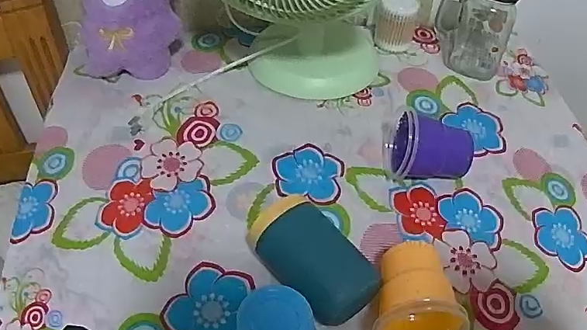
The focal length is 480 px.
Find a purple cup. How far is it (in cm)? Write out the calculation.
Position in the image: (432, 149)
Opposite edges: (421, 179), (442, 122)
Size in the image = √((442 - 421)² + (179 - 122)²) = 61 px
Physical size ≈ 6.3 cm
Distance from the camera = focal length × physical size / size in the image = 480 × 6.3 / 61 = 49.6 cm
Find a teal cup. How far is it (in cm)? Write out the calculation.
Position in the image: (314, 258)
Opposite edges: (264, 210), (362, 308)
Size in the image = √((362 - 264)² + (308 - 210)²) = 139 px
Physical size ≈ 11.7 cm
Distance from the camera = focal length × physical size / size in the image = 480 × 11.7 / 139 = 40.4 cm
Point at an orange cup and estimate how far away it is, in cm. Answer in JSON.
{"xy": [417, 292], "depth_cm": 35.0}
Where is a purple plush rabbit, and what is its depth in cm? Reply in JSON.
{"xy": [129, 1], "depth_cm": 52.3}
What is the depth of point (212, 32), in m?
0.673
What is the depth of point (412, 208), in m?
0.482
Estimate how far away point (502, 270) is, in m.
0.436
